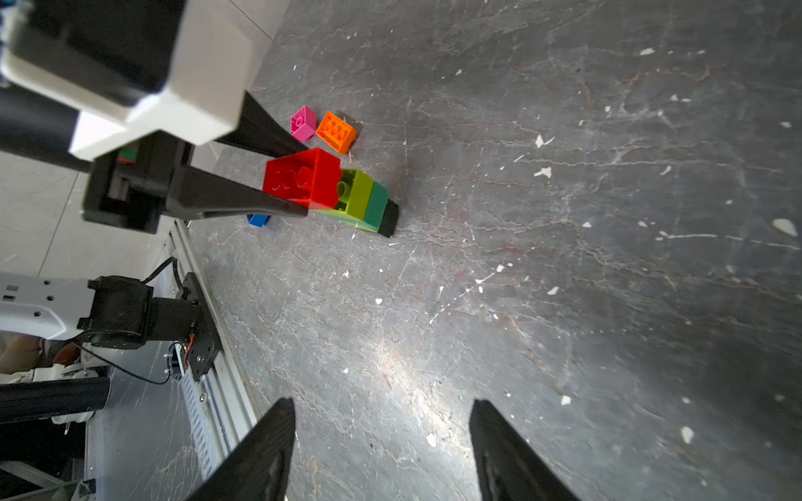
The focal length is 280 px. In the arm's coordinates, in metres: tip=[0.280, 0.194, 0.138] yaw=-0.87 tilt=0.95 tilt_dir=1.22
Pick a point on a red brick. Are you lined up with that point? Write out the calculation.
Red brick: pixel (304, 177)
Where the gripper would land if lowered straight down: (493, 381)
Gap right in the image ≈ -0.078 m
Gap up in the image ≈ 0.118 m
Image right, in the arm's axes = (cos(yaw), sin(yaw)) = (cos(-0.87), sin(-0.87)) = (0.645, -0.764)
Image up, in the arm's axes = (-sin(yaw), cos(yaw)) = (0.764, 0.645)
Move = gap right × image right + gap up × image up = -0.078 × (0.645, -0.764) + 0.118 × (0.764, 0.645) = (0.040, 0.136) m
Target = tip + move = (0.280, 0.194) + (0.040, 0.136) = (0.320, 0.330) m
Distance to move = √(0.040² + 0.136²) = 0.142 m
Lined up (within 0.02 m)? 0.142 ≥ 0.02, so no
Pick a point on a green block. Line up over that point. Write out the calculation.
Green block: pixel (364, 202)
Where the gripper would land if lowered straight down: (493, 381)
Gap right in the image ≈ -0.068 m
Gap up in the image ≈ 0.121 m
Image right, in the arm's axes = (cos(yaw), sin(yaw)) = (cos(-0.87), sin(-0.87)) = (0.645, -0.764)
Image up, in the arm's axes = (-sin(yaw), cos(yaw)) = (0.764, 0.645)
Move = gap right × image right + gap up × image up = -0.068 × (0.645, -0.764) + 0.121 × (0.764, 0.645) = (0.049, 0.130) m
Target = tip + move = (0.280, 0.194) + (0.049, 0.130) = (0.329, 0.324) m
Distance to move = √(0.049² + 0.130²) = 0.139 m
Already lined up (within 0.02 m)? 0.139 ≥ 0.02, so no
